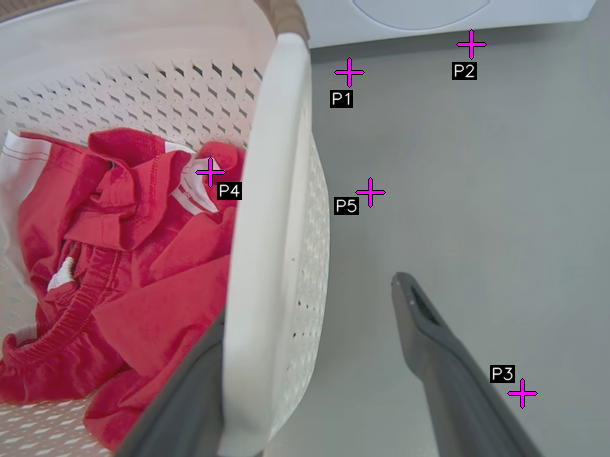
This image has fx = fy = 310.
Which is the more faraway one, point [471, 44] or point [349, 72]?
point [349, 72]
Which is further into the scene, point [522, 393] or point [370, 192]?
point [370, 192]
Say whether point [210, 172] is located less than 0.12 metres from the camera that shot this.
nope
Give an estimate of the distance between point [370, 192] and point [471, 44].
0.126 metres
